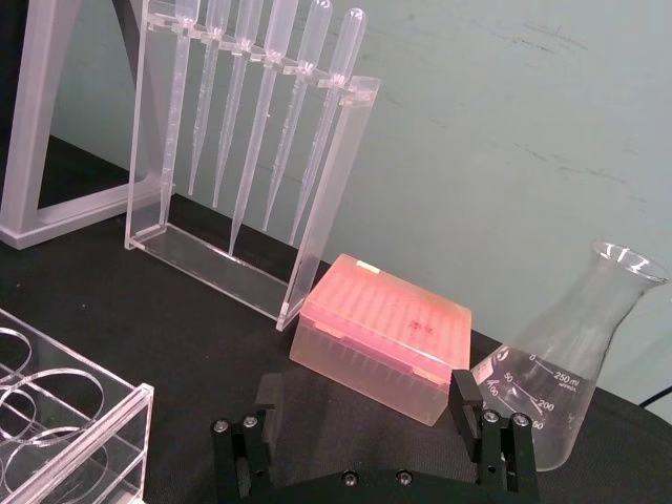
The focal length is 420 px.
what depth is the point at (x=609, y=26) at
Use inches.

Depth: 20.0 inches.

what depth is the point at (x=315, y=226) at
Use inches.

Depth: 11.2 inches.

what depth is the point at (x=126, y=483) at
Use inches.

Depth: 6.8 inches.

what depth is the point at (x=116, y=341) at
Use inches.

Depth: 10.4 inches.

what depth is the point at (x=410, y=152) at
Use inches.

Depth: 25.6 inches.

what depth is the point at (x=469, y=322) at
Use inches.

Depth: 12.2 inches.

